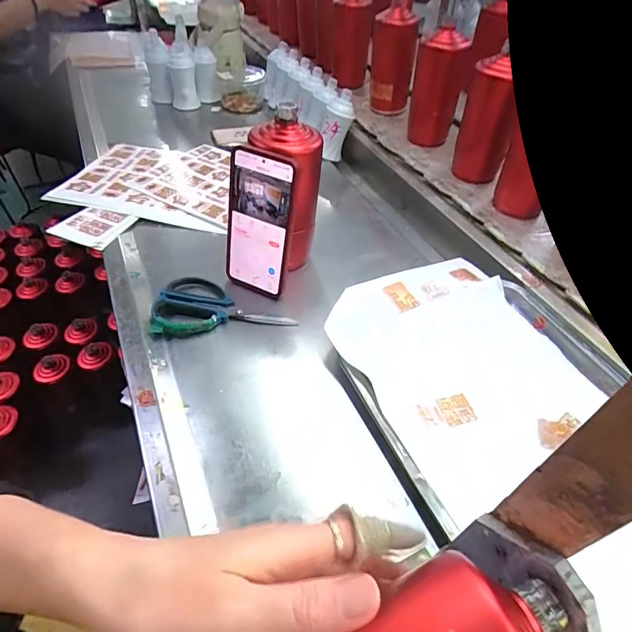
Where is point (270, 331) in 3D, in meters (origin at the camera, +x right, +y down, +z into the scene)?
(-0.054, 0.018, 0.495)

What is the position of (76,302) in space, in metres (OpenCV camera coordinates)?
(-0.640, -0.037, 1.126)

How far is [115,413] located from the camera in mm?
1028

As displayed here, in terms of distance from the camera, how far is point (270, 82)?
99.2 centimetres

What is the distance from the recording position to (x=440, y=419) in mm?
422

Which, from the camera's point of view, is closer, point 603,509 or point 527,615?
point 603,509

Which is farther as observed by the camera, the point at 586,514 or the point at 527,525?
the point at 527,525

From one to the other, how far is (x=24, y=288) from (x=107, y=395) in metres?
0.393

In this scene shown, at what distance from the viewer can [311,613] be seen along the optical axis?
17.1 cm

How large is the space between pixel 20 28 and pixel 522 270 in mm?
1378

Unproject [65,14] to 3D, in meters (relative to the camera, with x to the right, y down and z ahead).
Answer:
(-0.746, -0.899, 1.257)

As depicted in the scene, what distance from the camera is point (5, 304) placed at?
1.093m

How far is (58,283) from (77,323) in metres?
0.174

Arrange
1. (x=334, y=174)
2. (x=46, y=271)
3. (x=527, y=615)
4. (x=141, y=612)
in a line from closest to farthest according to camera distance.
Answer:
(x=141, y=612) < (x=527, y=615) < (x=334, y=174) < (x=46, y=271)

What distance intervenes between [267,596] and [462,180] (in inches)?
28.54

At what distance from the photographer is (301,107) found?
90.8cm

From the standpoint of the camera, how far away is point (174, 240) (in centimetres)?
60.7

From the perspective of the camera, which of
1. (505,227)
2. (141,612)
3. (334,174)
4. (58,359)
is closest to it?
(141,612)

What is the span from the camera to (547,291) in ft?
1.715

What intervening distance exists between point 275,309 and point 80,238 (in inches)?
11.16

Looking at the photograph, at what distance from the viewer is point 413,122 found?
31.91 inches

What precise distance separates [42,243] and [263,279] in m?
1.036

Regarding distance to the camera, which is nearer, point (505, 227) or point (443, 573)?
point (443, 573)
